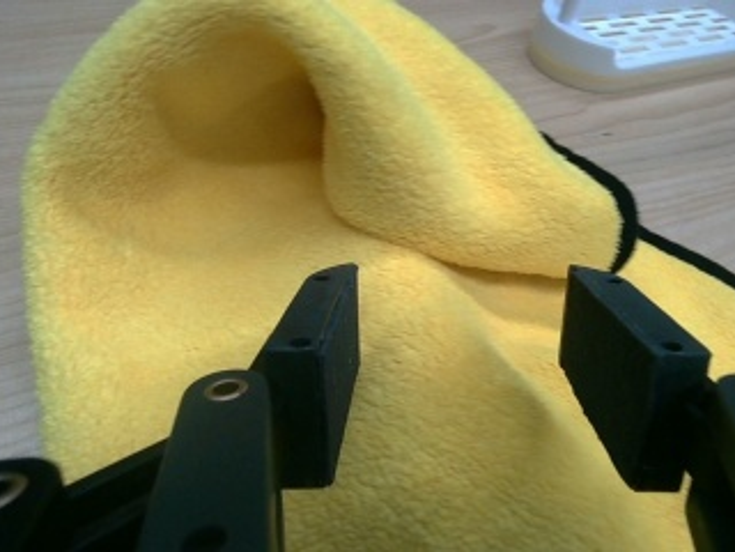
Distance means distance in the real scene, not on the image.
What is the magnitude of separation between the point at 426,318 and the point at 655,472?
0.061m

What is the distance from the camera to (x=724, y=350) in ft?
0.512

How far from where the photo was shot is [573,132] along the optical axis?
9.20 inches

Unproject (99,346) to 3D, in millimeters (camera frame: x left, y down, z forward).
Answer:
(61, 16, 119)

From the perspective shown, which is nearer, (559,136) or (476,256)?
(476,256)

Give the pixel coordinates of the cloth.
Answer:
(272, 208)

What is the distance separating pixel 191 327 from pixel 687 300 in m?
0.165

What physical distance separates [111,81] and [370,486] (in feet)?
0.400

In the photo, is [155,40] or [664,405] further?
[155,40]

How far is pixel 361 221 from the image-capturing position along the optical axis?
0.487 ft

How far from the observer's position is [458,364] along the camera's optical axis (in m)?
0.112

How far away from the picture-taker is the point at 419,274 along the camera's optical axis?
133 mm

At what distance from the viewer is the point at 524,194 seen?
0.151 meters

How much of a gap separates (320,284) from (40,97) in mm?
209

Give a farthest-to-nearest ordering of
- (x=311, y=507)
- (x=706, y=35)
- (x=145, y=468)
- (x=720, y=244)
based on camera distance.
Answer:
(x=706, y=35)
(x=720, y=244)
(x=311, y=507)
(x=145, y=468)

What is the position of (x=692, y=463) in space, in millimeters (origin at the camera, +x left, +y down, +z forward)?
(-46, 27, 66)

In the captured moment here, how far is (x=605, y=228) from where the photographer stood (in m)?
0.150

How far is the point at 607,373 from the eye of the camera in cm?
7.9
